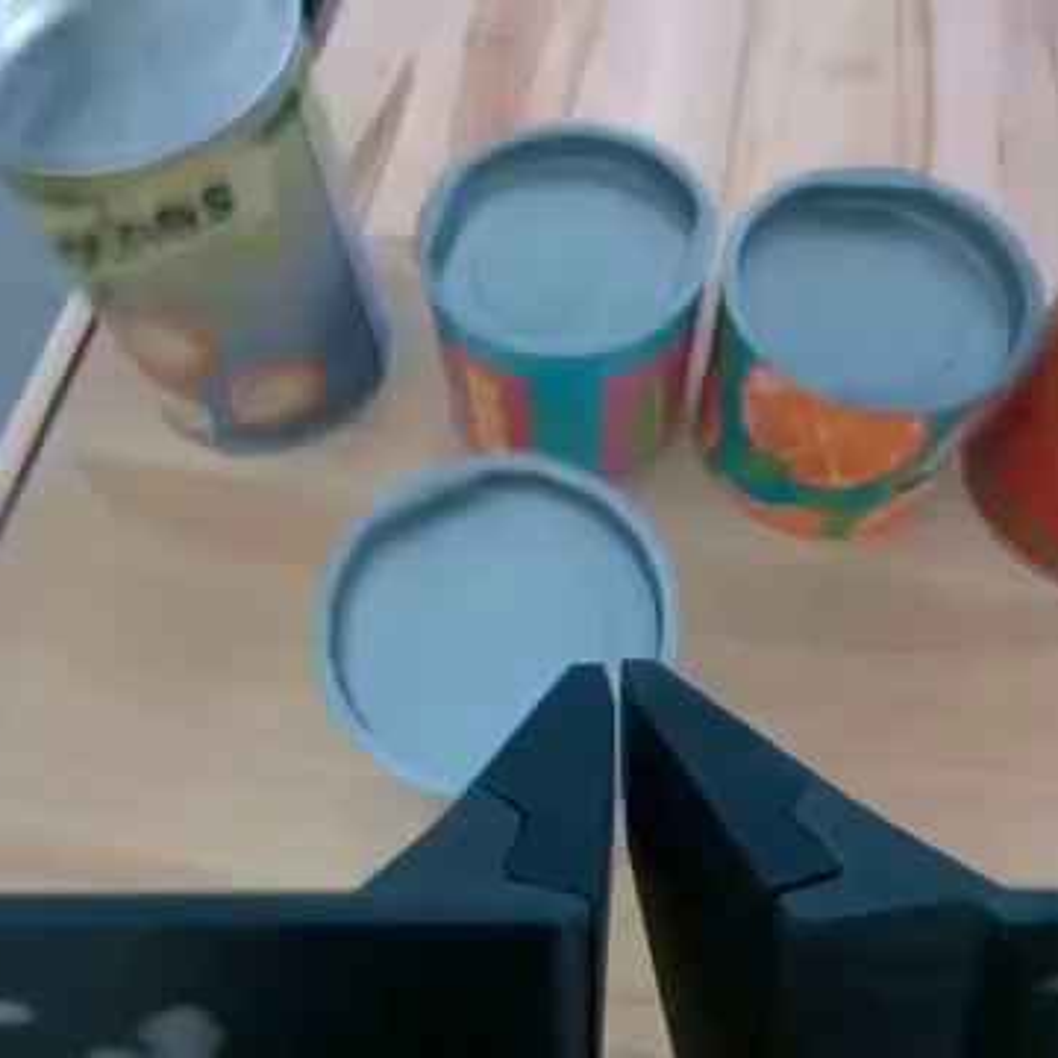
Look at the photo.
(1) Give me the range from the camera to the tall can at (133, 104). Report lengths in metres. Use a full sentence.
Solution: Relative to the camera, the tall can at (133, 104) sits at a depth of 0.166 m.
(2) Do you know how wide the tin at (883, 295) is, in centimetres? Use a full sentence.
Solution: The real width of the tin at (883, 295) is roughly 5.8 cm.
